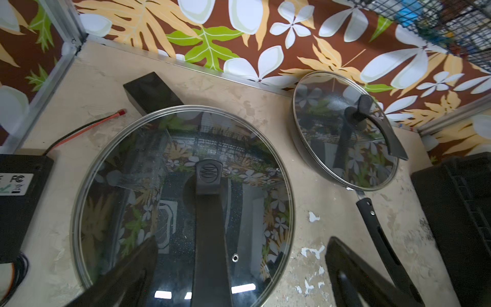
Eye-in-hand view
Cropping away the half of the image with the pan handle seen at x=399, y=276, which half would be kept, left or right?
left

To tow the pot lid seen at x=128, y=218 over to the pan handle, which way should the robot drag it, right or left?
right

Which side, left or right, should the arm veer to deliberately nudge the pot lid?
left

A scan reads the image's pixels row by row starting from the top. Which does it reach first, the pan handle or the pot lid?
the pot lid

